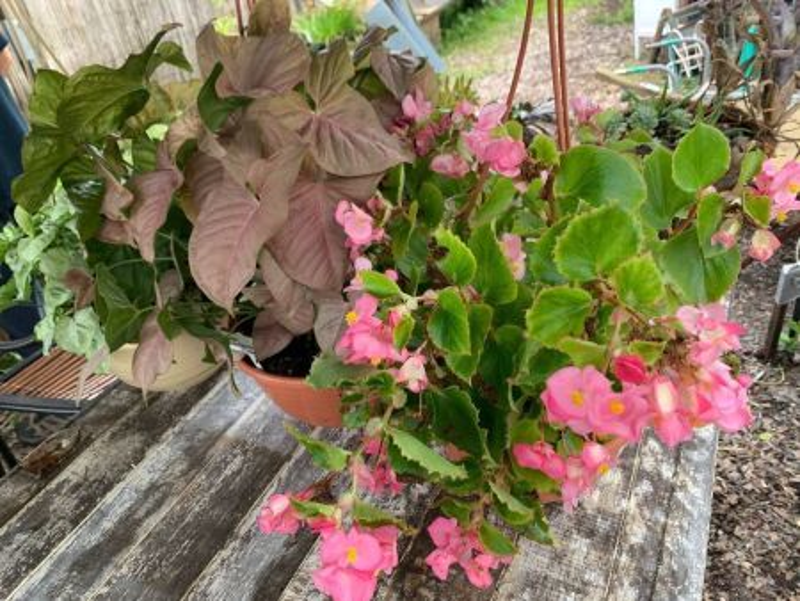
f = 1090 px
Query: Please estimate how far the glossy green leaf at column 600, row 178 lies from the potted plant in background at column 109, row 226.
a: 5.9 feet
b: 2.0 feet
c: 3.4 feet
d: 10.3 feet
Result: b: 2.0 feet
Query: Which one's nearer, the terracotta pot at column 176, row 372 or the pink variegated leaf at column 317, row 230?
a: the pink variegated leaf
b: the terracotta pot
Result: a: the pink variegated leaf
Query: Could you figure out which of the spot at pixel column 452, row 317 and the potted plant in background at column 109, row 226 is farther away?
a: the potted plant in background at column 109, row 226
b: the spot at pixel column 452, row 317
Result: a: the potted plant in background at column 109, row 226
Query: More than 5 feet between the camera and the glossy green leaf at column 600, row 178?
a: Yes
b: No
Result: b: No
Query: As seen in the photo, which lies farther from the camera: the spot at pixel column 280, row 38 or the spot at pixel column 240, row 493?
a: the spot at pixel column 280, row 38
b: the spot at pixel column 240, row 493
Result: b: the spot at pixel column 240, row 493
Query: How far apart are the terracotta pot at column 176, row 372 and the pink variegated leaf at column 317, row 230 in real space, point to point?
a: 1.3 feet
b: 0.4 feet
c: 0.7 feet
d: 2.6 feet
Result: a: 1.3 feet
